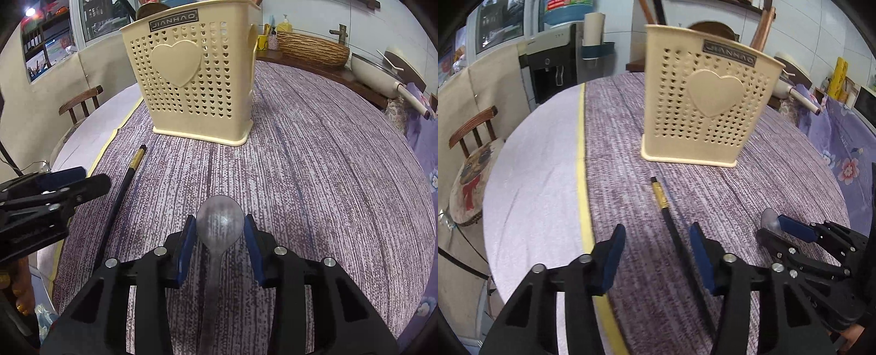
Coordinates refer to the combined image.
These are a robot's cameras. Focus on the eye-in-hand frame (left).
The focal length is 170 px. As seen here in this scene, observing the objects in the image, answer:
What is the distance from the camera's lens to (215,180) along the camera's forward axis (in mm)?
157

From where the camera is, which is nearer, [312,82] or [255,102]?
[255,102]

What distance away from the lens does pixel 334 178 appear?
14.8 centimetres

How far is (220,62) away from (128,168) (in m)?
0.143

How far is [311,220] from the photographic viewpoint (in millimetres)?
123

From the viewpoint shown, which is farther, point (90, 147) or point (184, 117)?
point (90, 147)

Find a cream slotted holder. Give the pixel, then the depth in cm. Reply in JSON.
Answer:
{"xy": [197, 79], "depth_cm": 13.7}

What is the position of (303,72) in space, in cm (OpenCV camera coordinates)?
(26.4, -32.6, 40.8)

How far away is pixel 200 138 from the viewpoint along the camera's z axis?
195 mm

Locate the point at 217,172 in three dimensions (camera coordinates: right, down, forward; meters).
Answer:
(-0.002, -0.004, 0.163)

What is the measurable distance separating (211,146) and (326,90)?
1.143ft

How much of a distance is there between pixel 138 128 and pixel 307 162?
236 millimetres

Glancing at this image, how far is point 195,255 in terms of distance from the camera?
0.370 feet

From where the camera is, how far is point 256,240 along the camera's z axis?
85 millimetres

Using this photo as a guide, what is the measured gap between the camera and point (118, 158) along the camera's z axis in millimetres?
188

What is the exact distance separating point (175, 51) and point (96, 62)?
0.893 metres

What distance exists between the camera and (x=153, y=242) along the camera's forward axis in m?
0.120
